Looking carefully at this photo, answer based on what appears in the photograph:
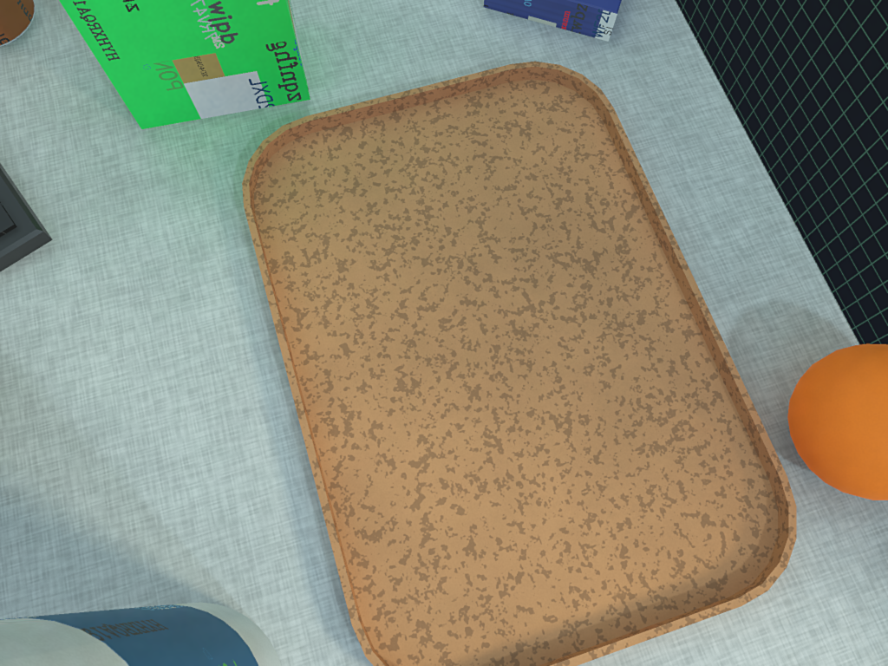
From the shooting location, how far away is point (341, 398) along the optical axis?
36.9cm

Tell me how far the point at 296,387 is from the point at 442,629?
136 mm

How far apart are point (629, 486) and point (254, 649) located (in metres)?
0.190

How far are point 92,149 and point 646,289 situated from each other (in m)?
0.329

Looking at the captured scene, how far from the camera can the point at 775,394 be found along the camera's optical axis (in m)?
0.377

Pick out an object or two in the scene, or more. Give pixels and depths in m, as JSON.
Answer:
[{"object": "tray", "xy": [508, 377], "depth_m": 0.374}]

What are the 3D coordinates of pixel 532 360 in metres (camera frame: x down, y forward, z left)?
(0.014, 0.377, -0.046)

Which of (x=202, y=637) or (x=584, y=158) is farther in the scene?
(x=584, y=158)

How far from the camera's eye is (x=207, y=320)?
1.263 feet

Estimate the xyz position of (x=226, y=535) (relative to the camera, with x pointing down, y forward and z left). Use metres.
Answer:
(0.099, 0.349, 0.106)

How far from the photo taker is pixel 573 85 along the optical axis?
431 millimetres

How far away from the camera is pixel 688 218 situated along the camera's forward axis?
0.410m

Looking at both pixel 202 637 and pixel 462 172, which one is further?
pixel 462 172

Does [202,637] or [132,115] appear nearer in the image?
[202,637]

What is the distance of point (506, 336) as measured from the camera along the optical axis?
382mm

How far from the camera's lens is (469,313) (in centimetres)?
38.6

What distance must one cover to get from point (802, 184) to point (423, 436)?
0.451 m

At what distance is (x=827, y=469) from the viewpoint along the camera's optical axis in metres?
0.327
